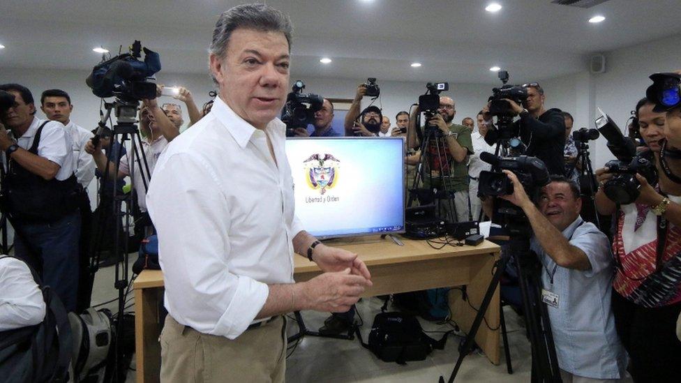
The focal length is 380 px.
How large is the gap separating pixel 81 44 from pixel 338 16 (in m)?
3.14

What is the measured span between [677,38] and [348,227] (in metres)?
5.95

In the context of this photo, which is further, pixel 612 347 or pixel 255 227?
pixel 612 347

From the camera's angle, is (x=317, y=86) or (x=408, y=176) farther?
(x=317, y=86)

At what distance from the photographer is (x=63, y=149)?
2184mm

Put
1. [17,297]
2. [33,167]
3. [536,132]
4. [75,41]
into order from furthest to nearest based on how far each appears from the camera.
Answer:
1. [75,41]
2. [536,132]
3. [33,167]
4. [17,297]

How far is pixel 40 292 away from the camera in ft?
5.06

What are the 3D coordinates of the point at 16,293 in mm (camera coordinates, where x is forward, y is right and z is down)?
(1471, -1247, 392)

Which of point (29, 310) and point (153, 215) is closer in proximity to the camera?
point (153, 215)

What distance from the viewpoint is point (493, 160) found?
5.17 ft

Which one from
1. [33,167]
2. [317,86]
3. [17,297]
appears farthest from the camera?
[317,86]

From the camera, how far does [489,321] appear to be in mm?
2191

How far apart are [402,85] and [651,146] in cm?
663

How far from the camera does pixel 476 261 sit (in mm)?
2281

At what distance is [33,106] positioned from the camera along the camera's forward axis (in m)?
2.26

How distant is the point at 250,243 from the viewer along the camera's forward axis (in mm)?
831

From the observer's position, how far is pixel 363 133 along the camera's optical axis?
117 inches

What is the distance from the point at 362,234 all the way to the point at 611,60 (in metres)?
6.31

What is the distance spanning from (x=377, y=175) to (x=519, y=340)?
1498mm

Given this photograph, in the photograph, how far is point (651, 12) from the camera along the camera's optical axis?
14.2 ft

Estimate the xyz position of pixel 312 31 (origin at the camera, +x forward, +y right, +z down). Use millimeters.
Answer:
(4828, -348, -2027)

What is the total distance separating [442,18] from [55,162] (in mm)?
4010

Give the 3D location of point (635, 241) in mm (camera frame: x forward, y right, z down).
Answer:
(1447, 1119, 188)
